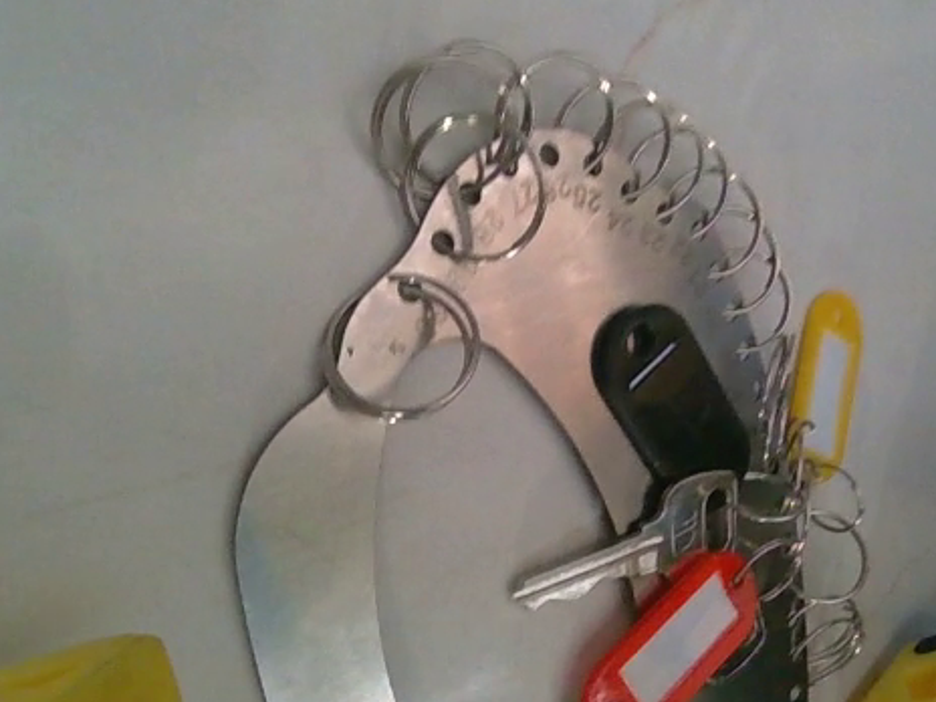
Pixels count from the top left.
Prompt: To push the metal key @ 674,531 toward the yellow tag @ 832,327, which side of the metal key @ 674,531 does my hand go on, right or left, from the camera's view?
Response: left

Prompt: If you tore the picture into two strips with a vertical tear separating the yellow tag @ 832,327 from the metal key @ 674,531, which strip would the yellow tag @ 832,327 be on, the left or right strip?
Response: right

